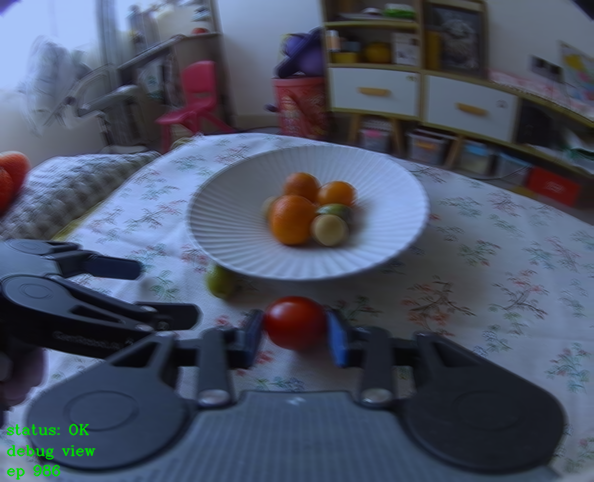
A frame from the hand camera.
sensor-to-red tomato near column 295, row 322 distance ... 13.2cm
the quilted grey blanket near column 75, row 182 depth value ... 35.4cm
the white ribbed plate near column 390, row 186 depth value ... 25.4cm
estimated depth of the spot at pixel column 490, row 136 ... 80.0cm
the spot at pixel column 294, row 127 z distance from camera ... 120.4cm
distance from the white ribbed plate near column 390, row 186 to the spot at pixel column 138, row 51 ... 248.7cm
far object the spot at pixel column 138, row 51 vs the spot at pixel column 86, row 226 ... the spot at pixel column 138, row 51
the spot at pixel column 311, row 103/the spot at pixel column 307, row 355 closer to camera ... the spot at pixel column 307, row 355
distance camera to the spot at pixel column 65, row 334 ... 8.7cm
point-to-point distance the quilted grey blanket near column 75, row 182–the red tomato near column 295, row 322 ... 46.8cm
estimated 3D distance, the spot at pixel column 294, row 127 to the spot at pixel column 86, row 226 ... 108.7cm
